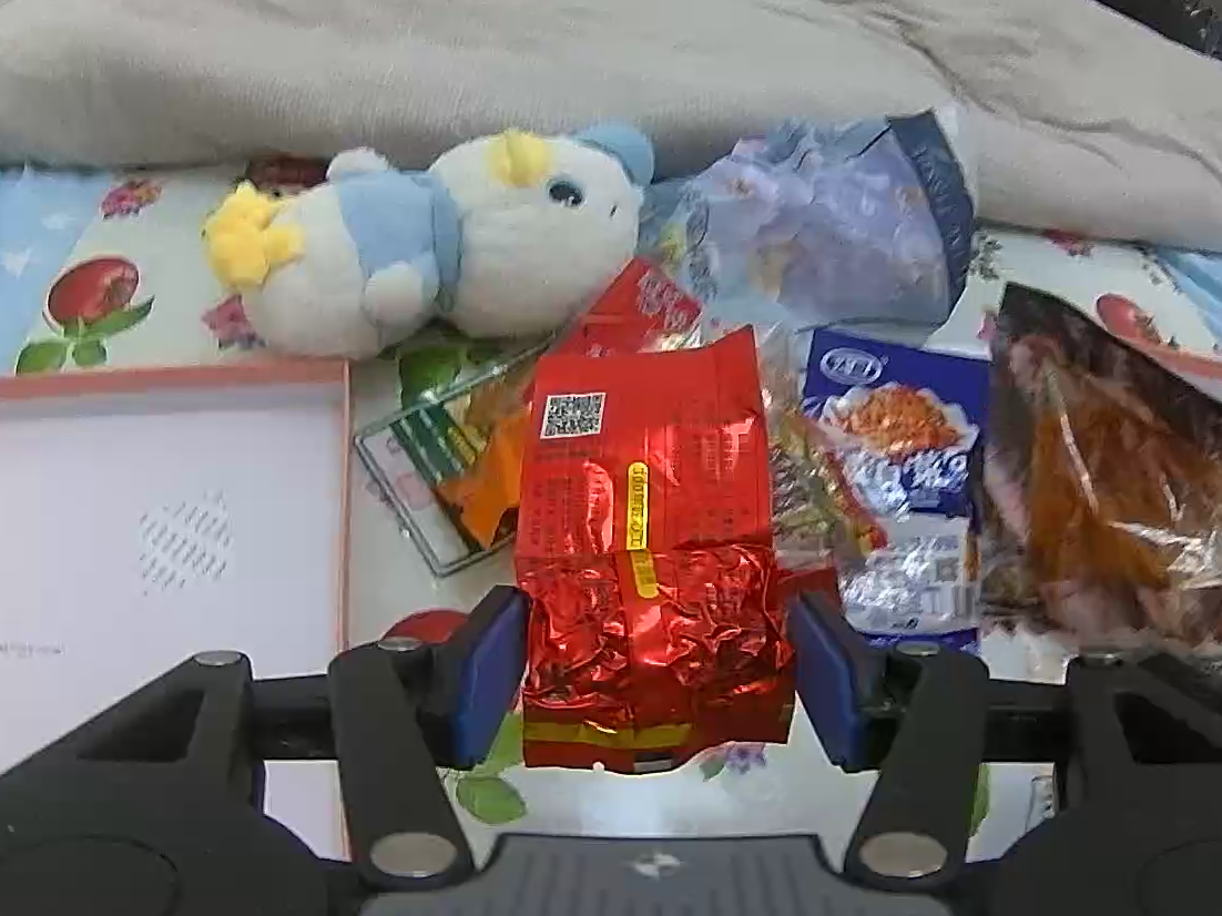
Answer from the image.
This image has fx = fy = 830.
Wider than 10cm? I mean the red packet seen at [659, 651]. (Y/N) N
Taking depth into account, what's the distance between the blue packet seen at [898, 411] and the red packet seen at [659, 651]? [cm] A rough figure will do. 33cm
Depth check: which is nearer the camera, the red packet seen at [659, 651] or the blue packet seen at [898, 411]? The red packet
